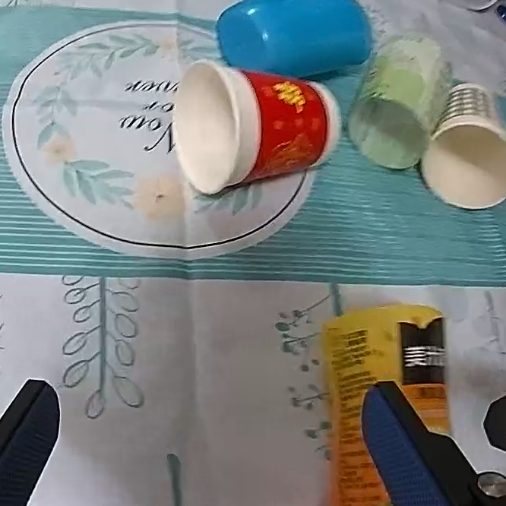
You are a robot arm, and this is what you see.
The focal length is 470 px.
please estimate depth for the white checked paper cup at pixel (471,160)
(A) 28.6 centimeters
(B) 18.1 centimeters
A
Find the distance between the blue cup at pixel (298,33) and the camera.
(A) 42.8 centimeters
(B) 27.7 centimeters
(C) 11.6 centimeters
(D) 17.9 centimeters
B
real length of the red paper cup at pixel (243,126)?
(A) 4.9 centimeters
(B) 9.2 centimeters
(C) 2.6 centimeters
B
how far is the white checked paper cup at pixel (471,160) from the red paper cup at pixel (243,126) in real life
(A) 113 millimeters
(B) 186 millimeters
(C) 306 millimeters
B
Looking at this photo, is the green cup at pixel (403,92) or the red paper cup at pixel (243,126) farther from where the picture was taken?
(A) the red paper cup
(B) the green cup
B
